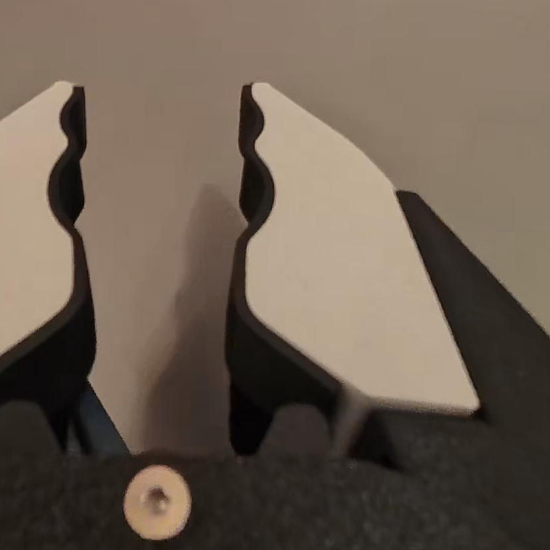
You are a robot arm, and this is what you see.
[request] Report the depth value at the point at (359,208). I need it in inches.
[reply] 3.7 in from the camera.
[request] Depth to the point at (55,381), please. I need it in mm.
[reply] Around 74 mm.
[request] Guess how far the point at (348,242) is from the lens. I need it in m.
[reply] About 0.088 m.
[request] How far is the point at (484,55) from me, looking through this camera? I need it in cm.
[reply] Approximately 18.7 cm.
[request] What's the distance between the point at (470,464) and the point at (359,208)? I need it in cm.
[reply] Approximately 3.9 cm.
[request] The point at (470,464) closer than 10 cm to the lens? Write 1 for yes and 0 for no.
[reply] 1
